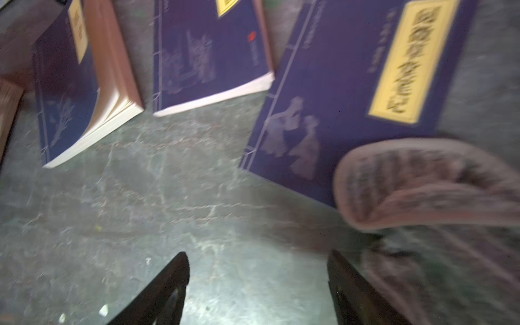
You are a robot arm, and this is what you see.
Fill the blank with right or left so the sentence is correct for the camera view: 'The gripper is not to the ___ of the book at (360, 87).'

right

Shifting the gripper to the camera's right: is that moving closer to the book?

yes

